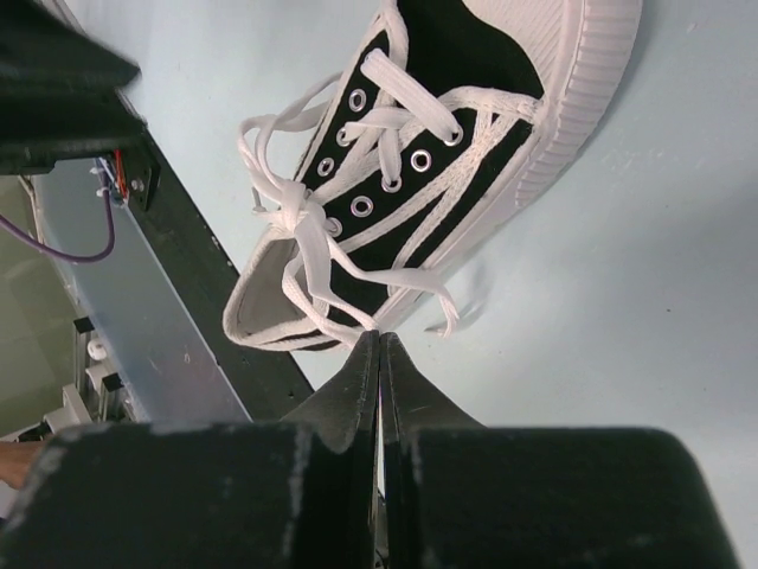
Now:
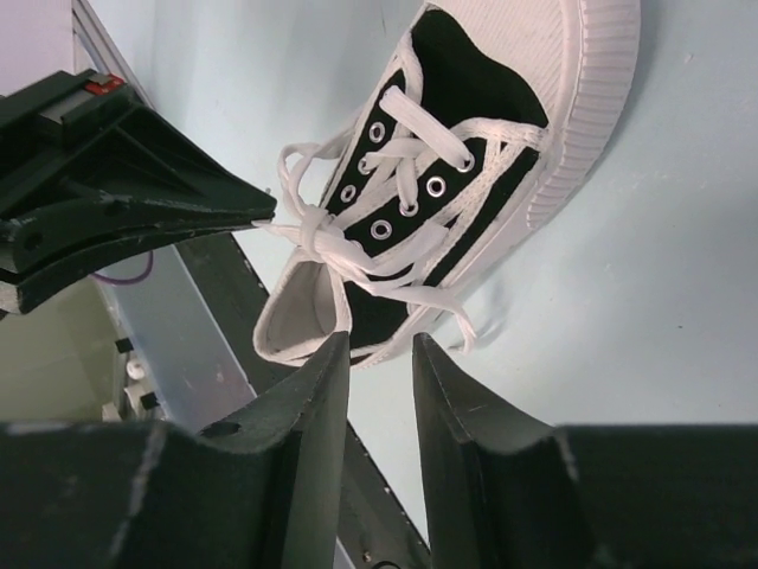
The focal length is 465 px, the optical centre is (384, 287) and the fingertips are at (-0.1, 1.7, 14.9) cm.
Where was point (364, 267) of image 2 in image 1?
[342, 246]
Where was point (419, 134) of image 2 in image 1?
[404, 103]
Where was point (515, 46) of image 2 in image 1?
[511, 7]
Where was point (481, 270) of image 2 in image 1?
[465, 250]
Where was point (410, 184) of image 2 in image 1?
[393, 157]
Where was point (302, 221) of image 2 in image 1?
[276, 195]
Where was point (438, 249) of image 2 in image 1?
[422, 228]
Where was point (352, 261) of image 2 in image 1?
[329, 240]
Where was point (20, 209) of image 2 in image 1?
out of view
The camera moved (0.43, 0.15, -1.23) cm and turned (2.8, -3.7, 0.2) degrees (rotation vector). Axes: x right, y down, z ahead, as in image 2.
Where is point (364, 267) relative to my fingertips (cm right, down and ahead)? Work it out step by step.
Same point in image 1: (342, 246)
Lens distortion: small
Without the rotation = (342, 246) rotated by (-2.8, 3.7, -0.2) degrees = (372, 269)
Parallax in x = 372 - 364 = 8 px, too small to triangulate
Depth ≈ 19.5 cm
Right of the camera = (x - centre x) · depth / focal length = (364 - 384) · 19.5 / 465 = -0.8 cm
Down from the camera = (y - centre y) · depth / focal length = (267 - 287) · 19.5 / 465 = -0.8 cm
Offset = (right, down, depth) - fingertips = (-0.8, -0.8, 19.5) - (-0.1, 1.7, 14.9) = (-0.7, -2.5, 4.6) cm
Between the fingers? no
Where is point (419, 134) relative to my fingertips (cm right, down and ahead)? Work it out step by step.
Same point in image 1: (404, 103)
Lens distortion: small
Without the rotation = (404, 103) rotated by (-2.8, 3.7, -0.2) degrees = (433, 128)
Parallax in x = 433 - 419 = 14 px
Pixels from centre = 433 - 384 = 49 px
Depth = (focal length · move right - pixels from centre · move ahead) / parallax = (465 · 0.43 - 49 · (-1.23)) / 14 = (199.95 - (-60.27)) / 14 = 260.22 / 14 = 18.6 cm
Right of the camera = (x - centre x) · depth / focal length = (419 - 384) · 18.6 / 465 = 1.4 cm
Down from the camera = (y - centre y) · depth / focal length = (134 - 287) · 18.6 / 465 = -6.1 cm
Offset = (right, down, depth) - fingertips = (1.4, -6.1, 18.6) - (-0.1, 1.7, 14.9) = (1.5, -7.8, 3.7) cm
Between the fingers? no
